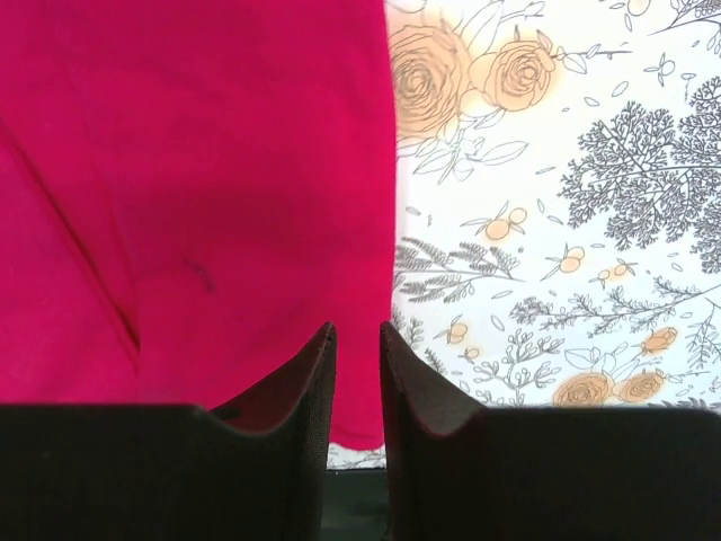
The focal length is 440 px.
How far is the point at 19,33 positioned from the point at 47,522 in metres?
0.17

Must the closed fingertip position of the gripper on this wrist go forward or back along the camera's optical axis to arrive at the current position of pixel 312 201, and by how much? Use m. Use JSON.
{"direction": "forward", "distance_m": 0.030}

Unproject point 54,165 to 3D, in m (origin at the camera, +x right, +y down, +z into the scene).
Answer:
(-0.113, -0.041, 0.162)

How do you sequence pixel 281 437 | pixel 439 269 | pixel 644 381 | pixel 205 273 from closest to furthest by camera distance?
1. pixel 281 437
2. pixel 205 273
3. pixel 439 269
4. pixel 644 381

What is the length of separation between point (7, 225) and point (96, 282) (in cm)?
3.8

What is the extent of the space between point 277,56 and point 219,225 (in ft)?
0.22

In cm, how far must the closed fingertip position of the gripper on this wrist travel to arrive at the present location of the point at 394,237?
6.3

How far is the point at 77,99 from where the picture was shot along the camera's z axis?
0.496ft

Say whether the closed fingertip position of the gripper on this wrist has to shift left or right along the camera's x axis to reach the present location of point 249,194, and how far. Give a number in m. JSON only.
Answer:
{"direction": "left", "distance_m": 0.042}

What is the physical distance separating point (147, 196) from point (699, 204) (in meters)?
0.25

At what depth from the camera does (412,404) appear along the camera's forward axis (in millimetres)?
80

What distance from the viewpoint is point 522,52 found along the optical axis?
0.17 metres

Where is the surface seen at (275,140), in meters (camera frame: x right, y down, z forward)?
(-0.032, -0.051, 0.166)

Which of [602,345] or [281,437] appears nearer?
[281,437]

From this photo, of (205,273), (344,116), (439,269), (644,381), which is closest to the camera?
(344,116)

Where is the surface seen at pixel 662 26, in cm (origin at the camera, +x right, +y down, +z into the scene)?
(11.8, -9.7, 17.0)

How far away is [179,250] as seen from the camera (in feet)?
0.59

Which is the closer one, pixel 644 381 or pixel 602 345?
pixel 602 345

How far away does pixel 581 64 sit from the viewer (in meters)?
0.17

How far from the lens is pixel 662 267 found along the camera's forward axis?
0.765 ft

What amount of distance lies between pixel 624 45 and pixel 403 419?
0.18 m

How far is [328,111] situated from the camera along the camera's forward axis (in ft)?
0.54

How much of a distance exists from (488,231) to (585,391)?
5.60 inches

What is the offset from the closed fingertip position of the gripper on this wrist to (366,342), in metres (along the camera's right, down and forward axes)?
(0.004, 0.014, 0.069)

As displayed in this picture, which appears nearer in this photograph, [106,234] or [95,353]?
[106,234]

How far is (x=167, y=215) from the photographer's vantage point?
17.3 cm

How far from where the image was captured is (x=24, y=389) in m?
0.21
